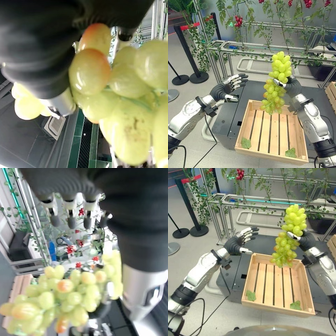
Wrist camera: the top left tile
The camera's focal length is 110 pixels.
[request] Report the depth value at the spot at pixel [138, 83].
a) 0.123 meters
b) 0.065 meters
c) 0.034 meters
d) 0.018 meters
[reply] b) 0.065 meters
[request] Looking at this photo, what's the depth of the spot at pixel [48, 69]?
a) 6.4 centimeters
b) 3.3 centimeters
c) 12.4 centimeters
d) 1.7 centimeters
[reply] a) 6.4 centimeters
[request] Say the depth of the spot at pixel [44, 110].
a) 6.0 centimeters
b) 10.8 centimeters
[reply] b) 10.8 centimeters
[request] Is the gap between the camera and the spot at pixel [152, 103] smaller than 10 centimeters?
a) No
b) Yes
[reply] b) Yes
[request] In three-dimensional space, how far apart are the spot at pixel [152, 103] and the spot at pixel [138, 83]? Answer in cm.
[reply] 1.6 centimeters
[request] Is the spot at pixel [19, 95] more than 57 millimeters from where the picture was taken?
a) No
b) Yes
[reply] b) Yes
